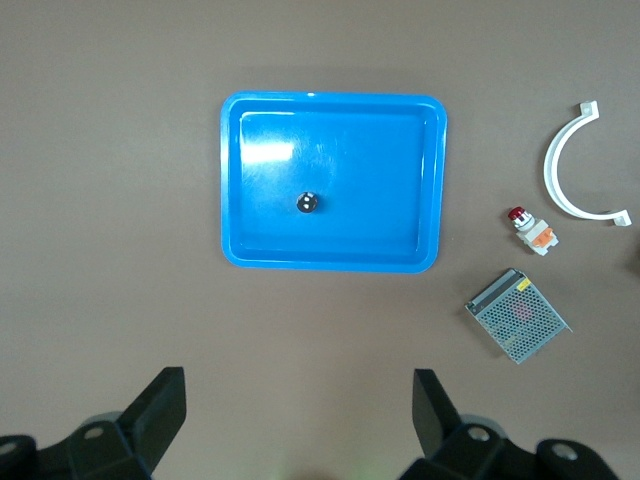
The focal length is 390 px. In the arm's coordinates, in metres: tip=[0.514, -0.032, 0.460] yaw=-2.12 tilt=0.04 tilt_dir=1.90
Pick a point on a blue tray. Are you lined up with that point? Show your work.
Blue tray: at (330, 263)
Going straight down, the gripper lands at: (323, 249)
Offset right in the picture ≈ 0.011 m
Offset up in the picture ≈ -0.019 m
Picture right, in the arm's axes = (cos(yaw), sin(yaw)) = (cos(-2.12), sin(-2.12)) = (-0.522, -0.853)
Picture up, in the arm's axes = (-sin(yaw), cos(yaw)) = (0.853, -0.522)
Move = offset right × picture right + offset up × picture up = 0.011 × (-0.522, -0.853) + (-0.019) × (0.853, -0.522) = (-0.022, 0.001) m
Target = tip + move = (0.514, -0.032) + (-0.022, 0.001) = (0.492, -0.031) m
Length of the move = √((-0.022)² + 0.001²) = 0.022 m
Lined up (within 0.02 m)? 0.022 ≥ 0.02, so no
